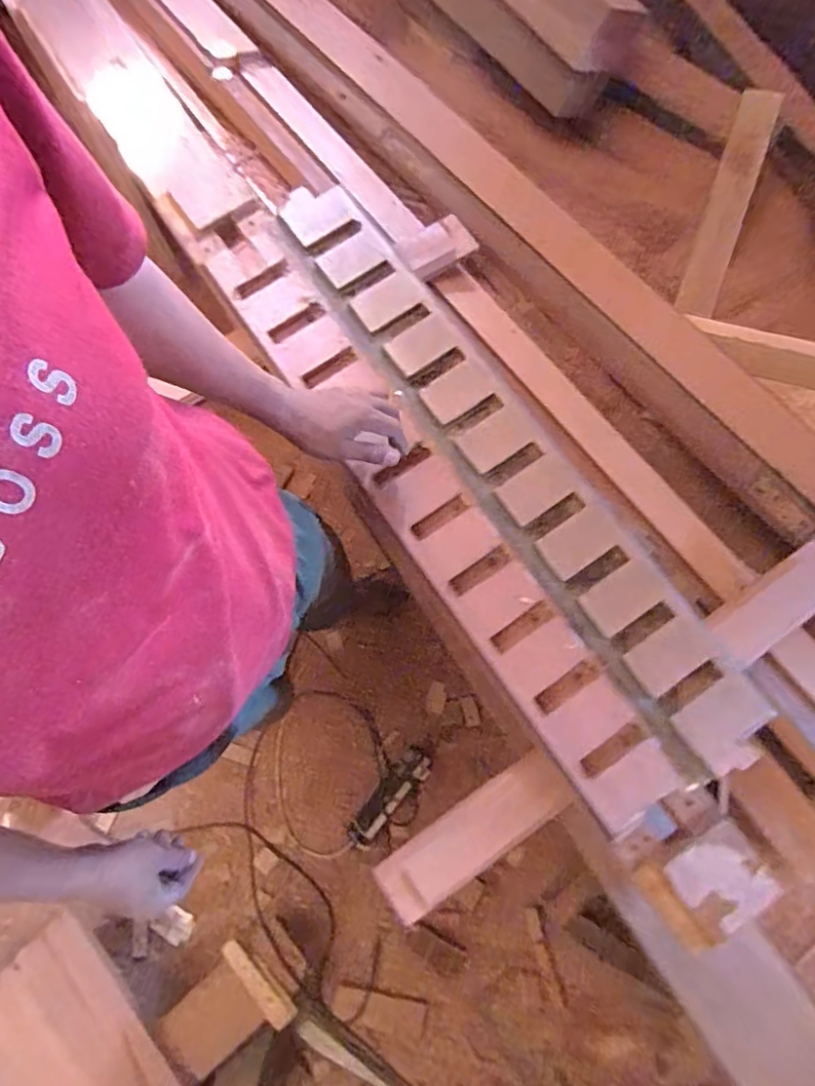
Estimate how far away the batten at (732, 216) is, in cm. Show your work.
Edge pixels: (765, 91), (689, 316)
True span ~ 40.6 cm
Apparent span = sqrt((765 - 689)**2 + (316 - 91)**2) = 237 px
Focal length ~ 570 px
Distance = focal length * true span / apparent span = 570 * 40.6 / 237 = 97.6 cm
